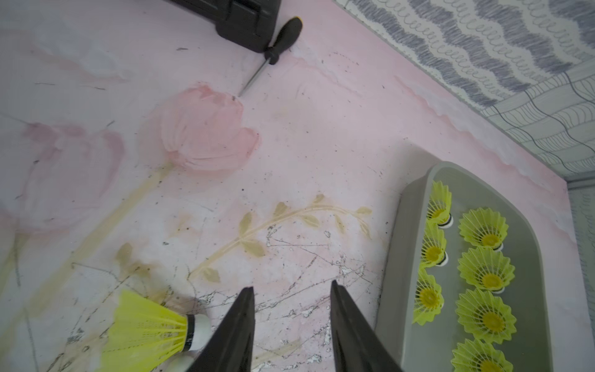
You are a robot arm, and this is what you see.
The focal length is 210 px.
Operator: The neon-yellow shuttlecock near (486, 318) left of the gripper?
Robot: no
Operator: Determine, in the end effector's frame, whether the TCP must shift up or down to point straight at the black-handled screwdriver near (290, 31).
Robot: up
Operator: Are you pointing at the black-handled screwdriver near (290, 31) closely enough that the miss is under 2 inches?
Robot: no
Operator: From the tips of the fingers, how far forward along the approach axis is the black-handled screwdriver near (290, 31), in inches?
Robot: 11.9
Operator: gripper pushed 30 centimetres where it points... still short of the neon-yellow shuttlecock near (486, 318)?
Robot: no
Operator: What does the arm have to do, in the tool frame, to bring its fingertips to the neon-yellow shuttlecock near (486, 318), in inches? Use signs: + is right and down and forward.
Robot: (11.1, 8.5, 4.9)
